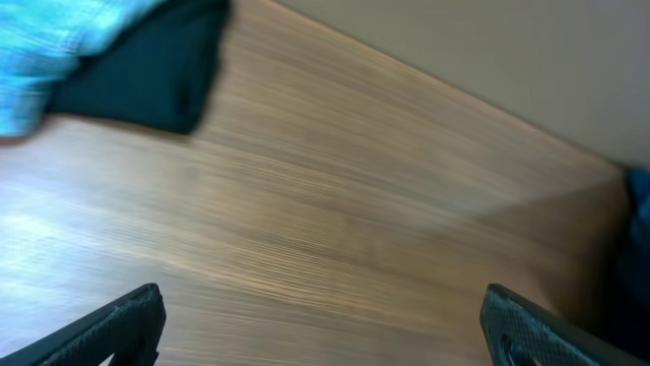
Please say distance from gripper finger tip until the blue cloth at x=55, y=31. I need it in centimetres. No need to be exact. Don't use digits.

Thirty-three centimetres

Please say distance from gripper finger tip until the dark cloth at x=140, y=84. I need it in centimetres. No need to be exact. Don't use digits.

Twenty-nine centimetres

